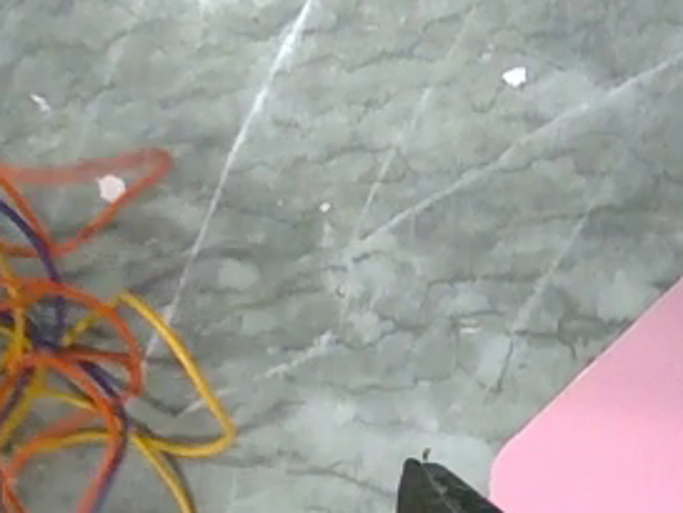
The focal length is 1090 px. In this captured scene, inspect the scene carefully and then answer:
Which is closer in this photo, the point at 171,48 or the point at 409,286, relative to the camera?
the point at 409,286

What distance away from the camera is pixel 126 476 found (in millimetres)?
258

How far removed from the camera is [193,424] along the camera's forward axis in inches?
9.92

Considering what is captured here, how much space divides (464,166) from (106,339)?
9.6 cm

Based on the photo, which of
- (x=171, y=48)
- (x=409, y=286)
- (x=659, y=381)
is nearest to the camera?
(x=659, y=381)

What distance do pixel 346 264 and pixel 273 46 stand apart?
0.052 m

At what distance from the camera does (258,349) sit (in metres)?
0.246

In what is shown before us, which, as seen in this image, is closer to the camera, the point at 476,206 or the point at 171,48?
the point at 476,206

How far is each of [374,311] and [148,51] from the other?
8.3 cm

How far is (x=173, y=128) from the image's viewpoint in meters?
0.256

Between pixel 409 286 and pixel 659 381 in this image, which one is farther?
pixel 409 286

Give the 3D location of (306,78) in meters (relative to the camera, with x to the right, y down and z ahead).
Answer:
(-0.008, -0.039, 0.244)

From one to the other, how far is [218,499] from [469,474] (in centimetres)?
6.0

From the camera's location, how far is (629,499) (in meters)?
0.215

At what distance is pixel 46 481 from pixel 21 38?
0.367 ft

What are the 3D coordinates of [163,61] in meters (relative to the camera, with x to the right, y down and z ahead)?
(-0.042, -0.045, 0.257)

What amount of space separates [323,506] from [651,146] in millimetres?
102

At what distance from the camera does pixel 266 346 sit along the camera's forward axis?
24.6 centimetres

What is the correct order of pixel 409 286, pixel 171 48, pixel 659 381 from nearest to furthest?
1. pixel 659 381
2. pixel 409 286
3. pixel 171 48

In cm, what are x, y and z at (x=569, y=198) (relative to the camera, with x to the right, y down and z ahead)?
(4.4, -1.1, 22.3)

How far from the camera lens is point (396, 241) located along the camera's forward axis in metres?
0.236

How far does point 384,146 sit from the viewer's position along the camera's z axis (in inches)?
9.33

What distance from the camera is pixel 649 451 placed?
0.213 metres
